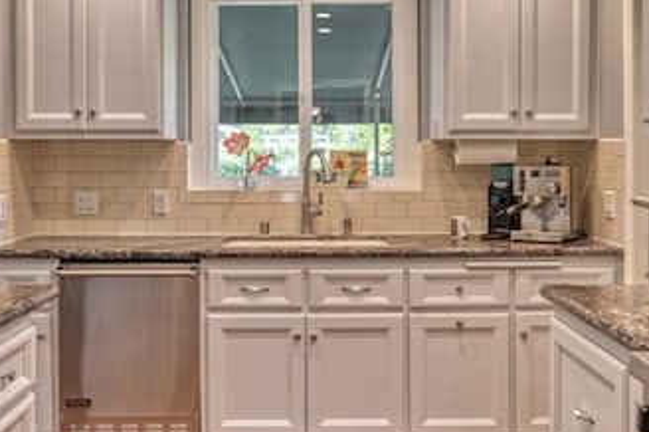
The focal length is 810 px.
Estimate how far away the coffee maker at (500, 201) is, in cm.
370.7
